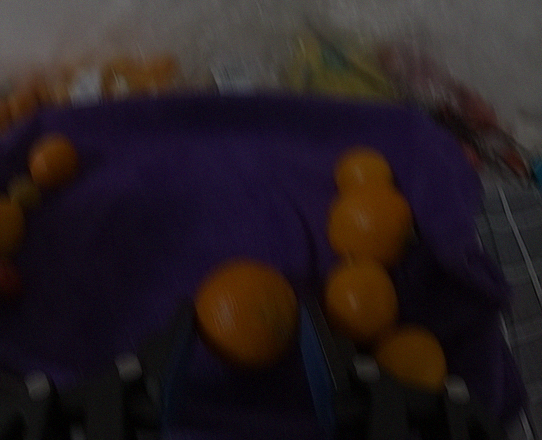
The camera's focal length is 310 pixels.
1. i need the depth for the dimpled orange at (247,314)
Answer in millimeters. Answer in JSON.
{"value_mm": 101}
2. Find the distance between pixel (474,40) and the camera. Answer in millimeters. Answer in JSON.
{"value_mm": 226}
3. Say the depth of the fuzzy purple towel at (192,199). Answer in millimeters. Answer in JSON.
{"value_mm": 187}
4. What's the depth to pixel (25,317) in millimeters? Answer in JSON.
{"value_mm": 128}
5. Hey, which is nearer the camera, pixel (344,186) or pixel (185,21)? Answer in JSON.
{"value": "pixel (344,186)"}
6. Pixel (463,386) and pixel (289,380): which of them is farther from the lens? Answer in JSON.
{"value": "pixel (289,380)"}
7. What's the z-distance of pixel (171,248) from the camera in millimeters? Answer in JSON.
{"value_mm": 163}
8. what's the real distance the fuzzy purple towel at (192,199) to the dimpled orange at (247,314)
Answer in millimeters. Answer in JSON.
{"value_mm": 104}
